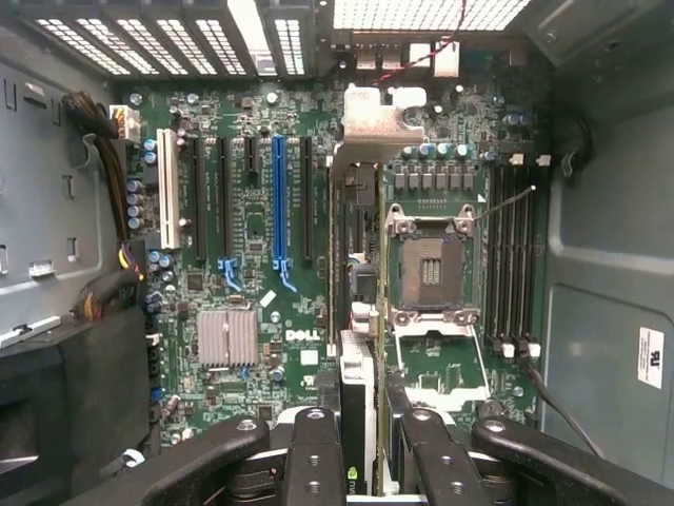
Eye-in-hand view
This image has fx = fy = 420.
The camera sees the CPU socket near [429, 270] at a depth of 12.6 in.
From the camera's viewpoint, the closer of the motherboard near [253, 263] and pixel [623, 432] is pixel [623, 432].
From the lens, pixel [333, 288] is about 12.4 in away.
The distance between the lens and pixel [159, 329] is 12.7 in.
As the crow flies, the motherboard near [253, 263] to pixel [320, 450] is 9.5 in.
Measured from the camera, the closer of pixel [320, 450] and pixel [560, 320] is pixel [320, 450].
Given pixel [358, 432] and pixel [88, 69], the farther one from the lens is pixel [88, 69].
